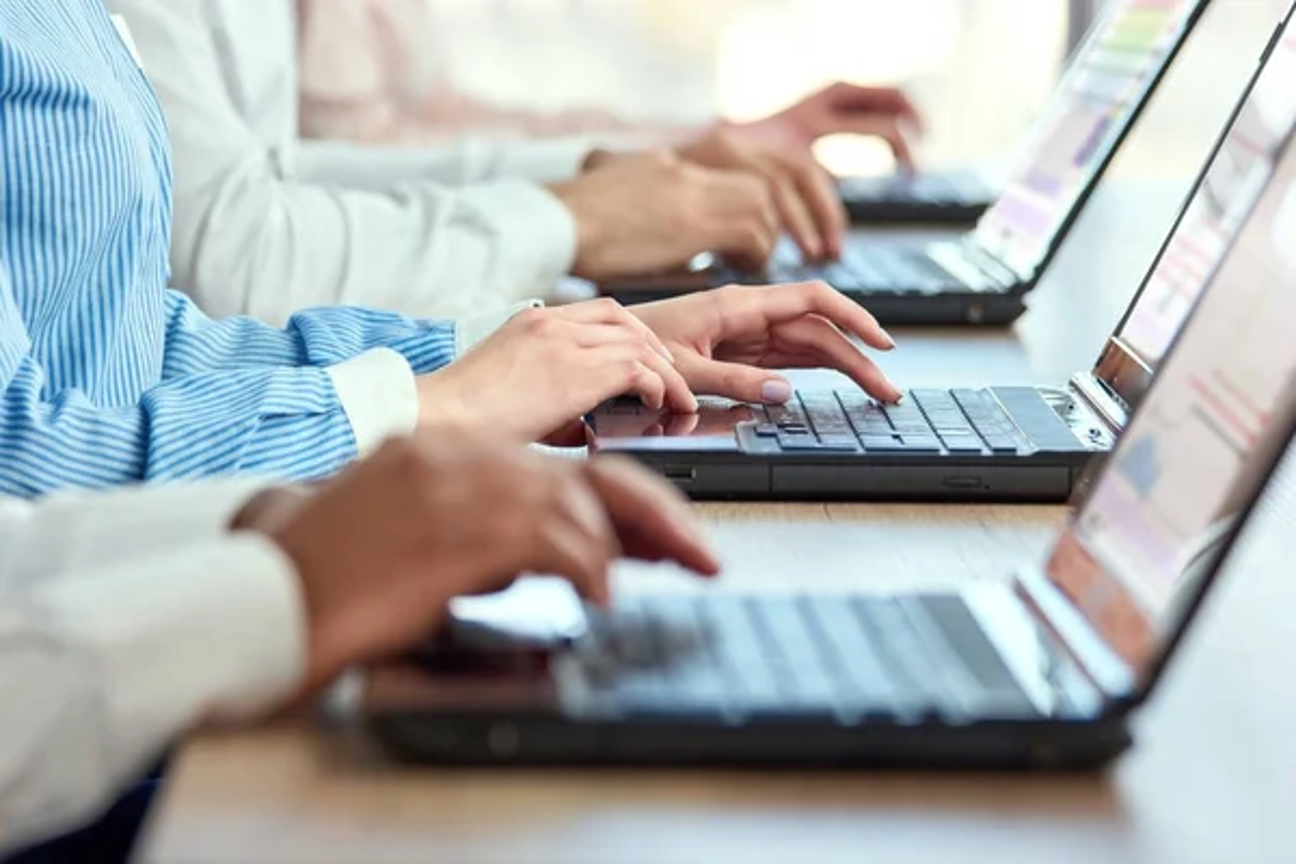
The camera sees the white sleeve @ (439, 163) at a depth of 2.1 m.
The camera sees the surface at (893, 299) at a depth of 1.7 m.
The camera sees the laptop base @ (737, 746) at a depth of 1.0 m.
